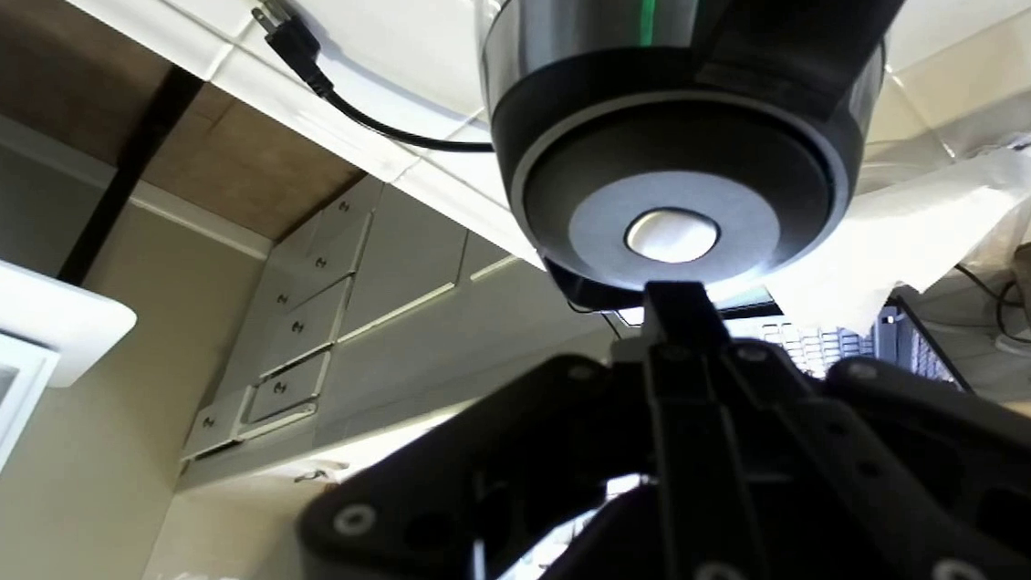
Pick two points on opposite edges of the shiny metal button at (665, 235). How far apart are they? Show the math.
Physical size ≈ 2.7 cm
Endpoints: (628, 231), (715, 241)
Size in the image = √((715 − 628)² + (241 − 231)²) = 88 px
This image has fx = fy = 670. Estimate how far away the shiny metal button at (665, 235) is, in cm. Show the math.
Distance = focal length × physical size / size in the image = 670 × 2.7 / 88 = 20.6 cm
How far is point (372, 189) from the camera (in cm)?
197.4
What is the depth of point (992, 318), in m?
0.664
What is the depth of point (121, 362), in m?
2.089
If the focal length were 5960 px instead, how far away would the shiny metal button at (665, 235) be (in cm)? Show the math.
Distance = focal length × physical size / size in the image = 5960 × 2.7 / 88 = 182.9 cm
